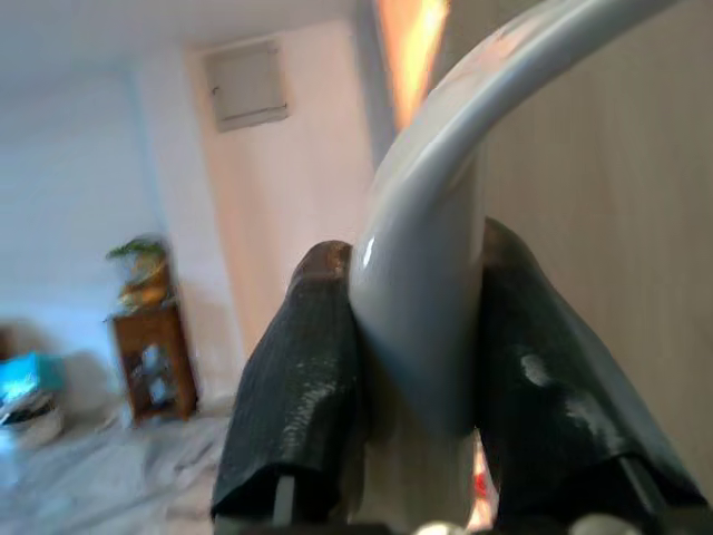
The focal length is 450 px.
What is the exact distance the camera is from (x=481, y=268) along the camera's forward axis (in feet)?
0.21

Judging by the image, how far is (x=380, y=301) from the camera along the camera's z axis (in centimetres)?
6.3

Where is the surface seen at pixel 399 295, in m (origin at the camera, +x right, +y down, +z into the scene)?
(0.006, 0.005, 0.062)

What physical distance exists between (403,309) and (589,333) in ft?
0.09

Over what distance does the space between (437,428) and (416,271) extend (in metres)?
0.03

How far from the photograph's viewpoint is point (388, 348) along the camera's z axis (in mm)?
65

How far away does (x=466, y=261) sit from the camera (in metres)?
0.06

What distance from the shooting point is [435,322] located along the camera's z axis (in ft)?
0.21

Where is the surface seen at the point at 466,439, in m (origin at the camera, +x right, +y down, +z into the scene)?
(0.018, 0.031, 0.075)

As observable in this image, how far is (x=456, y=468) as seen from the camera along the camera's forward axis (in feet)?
0.26

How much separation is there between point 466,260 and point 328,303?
21 millimetres

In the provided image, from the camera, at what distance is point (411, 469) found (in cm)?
7.6

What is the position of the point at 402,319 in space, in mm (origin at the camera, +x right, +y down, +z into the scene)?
(7, 9, 63)

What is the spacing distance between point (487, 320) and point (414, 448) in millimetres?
26

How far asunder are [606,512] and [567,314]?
0.04m

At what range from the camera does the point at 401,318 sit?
0.206 feet

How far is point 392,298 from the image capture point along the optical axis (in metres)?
0.06
